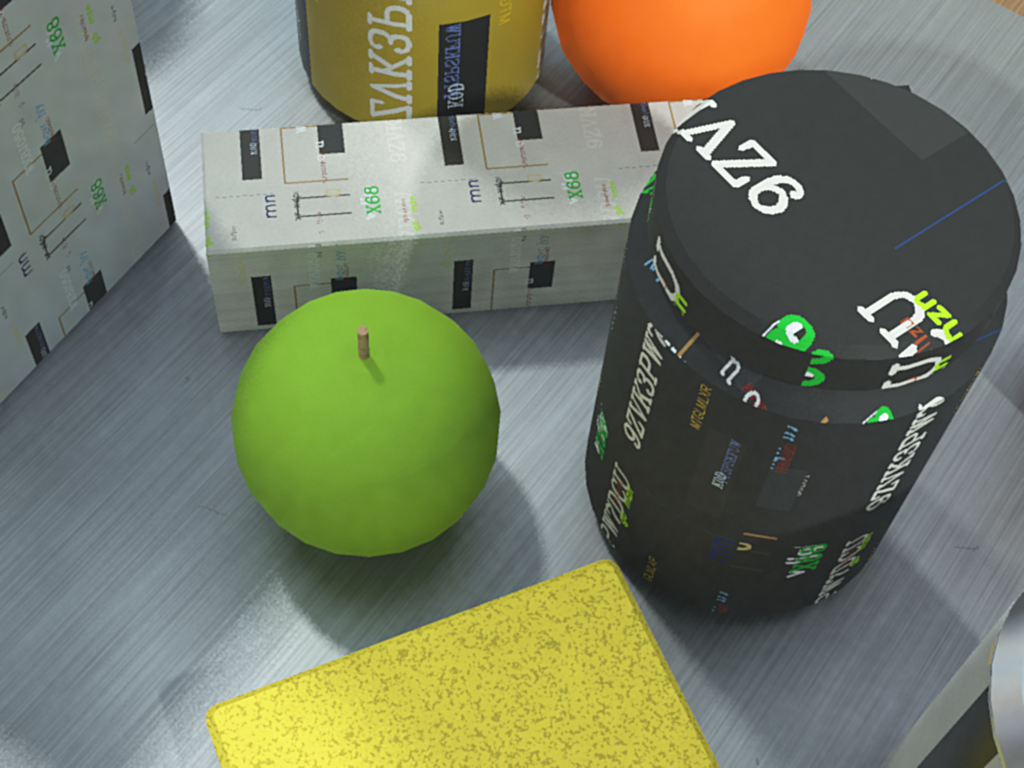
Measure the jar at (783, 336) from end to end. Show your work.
Actual span ≈ 13.4 cm
Edges: (656, 586), (908, 91)
Span in pixels = √((908 - 656)² + (586 - 91)²) = 555 px
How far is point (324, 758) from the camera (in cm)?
33.4
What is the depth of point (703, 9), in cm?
41.6
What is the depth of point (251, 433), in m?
0.354
